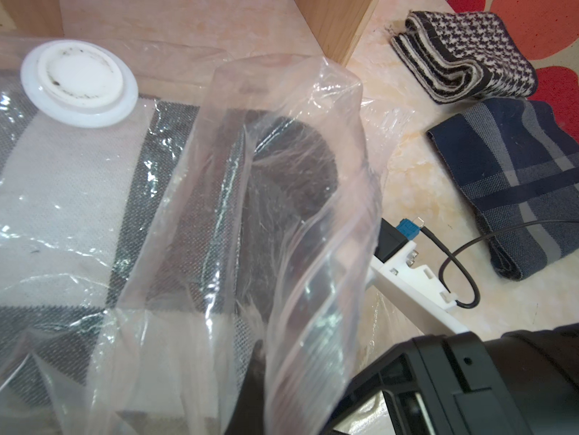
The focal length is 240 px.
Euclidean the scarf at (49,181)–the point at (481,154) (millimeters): 459
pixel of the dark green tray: No dark green tray visible
